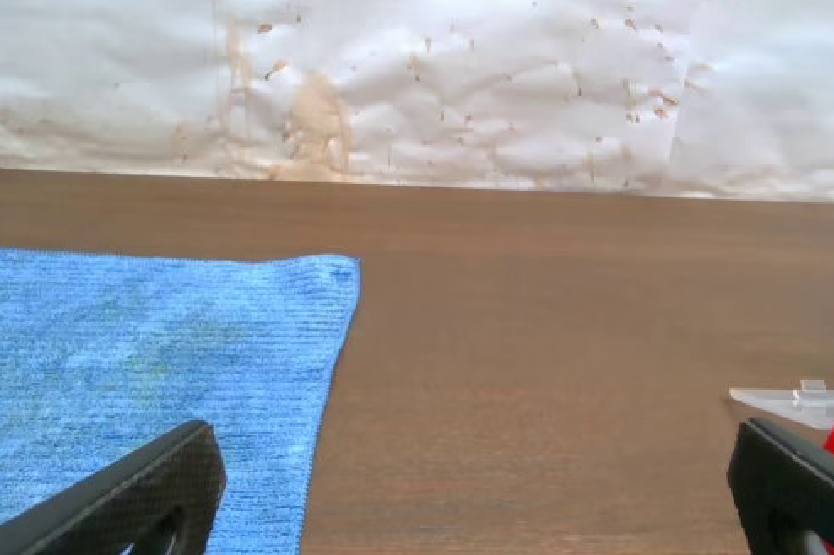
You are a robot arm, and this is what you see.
Give the horizontal offset in the image from the fingertips to the cloth located at <100, 346>. In cm, please. Roughly is fine. 25 to the left
The cloth located at <100, 346>: how far in front of the fingers, along the direction the hand points, in cm? Roughly is fine. 21
